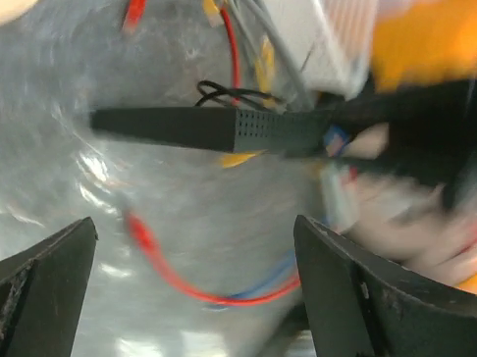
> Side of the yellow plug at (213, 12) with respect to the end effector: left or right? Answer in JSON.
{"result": "right"}
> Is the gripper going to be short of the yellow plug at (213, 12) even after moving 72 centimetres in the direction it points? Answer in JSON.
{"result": false}
